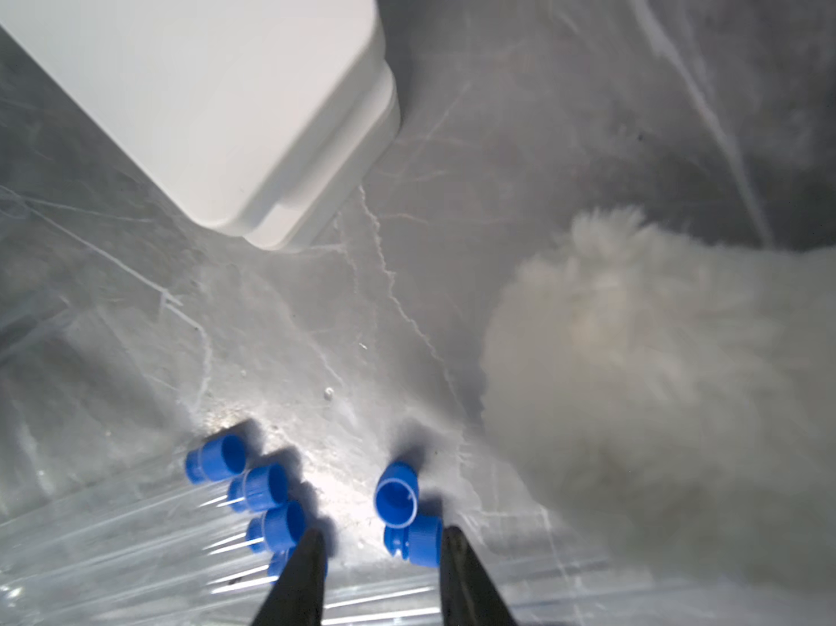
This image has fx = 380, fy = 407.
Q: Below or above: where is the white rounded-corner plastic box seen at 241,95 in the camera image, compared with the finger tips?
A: In the camera image, the white rounded-corner plastic box seen at 241,95 is above the finger tips.
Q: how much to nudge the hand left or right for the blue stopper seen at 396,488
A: Should be 8 mm to the right.
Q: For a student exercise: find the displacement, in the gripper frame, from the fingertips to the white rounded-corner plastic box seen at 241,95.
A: 31 mm to the left, 94 mm up and 41 mm forward to reach the white rounded-corner plastic box.
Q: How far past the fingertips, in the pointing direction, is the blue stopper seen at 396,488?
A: The blue stopper seen at 396,488 is 36 mm ahead.
